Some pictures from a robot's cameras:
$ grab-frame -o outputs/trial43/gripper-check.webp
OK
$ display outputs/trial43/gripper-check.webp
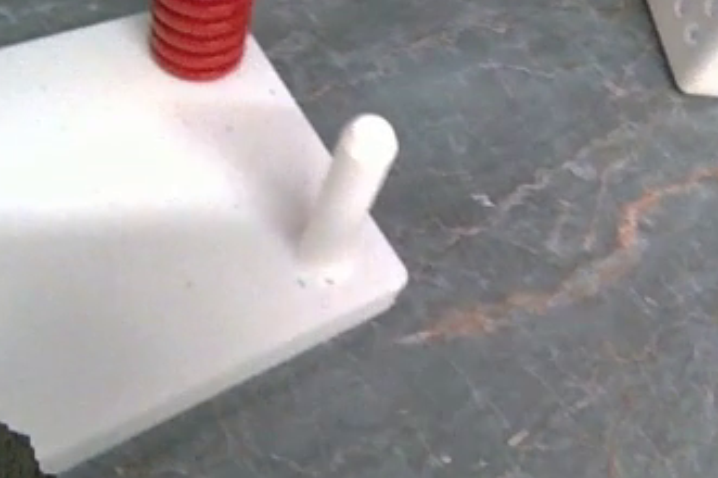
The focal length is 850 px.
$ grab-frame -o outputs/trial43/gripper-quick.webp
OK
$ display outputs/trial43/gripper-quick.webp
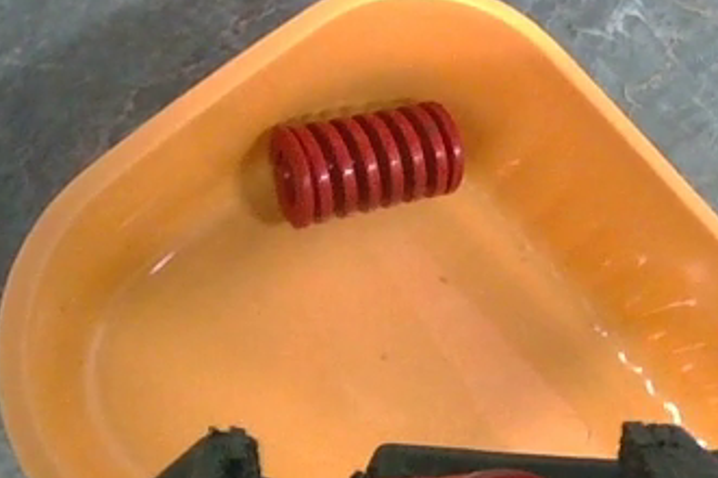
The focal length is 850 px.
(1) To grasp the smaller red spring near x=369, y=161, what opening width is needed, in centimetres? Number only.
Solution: 2.8
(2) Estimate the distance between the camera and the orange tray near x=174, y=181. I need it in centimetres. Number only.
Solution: 22.2
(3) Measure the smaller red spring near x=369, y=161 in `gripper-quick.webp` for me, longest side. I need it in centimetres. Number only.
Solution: 5.6
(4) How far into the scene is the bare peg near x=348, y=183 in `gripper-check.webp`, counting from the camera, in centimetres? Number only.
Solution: 21.9
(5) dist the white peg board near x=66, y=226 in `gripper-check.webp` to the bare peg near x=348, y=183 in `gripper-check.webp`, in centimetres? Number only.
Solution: 7.8
